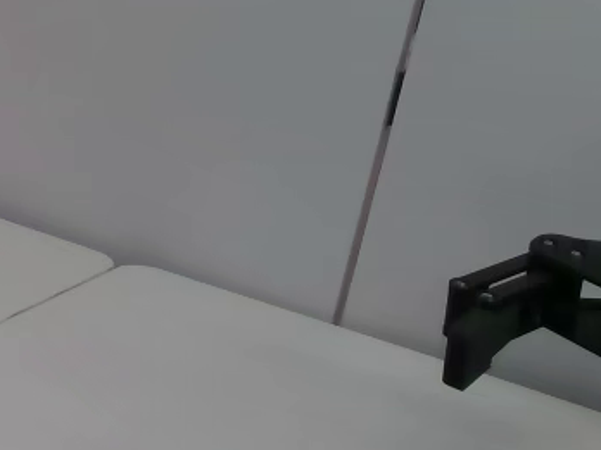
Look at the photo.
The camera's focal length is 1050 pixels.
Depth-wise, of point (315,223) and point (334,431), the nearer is point (334,431).
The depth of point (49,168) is 89.4 centimeters.
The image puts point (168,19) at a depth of 83.8 centimeters.
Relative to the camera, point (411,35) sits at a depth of 79.0 centimeters.
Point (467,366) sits 37.3 centimeters from the camera.
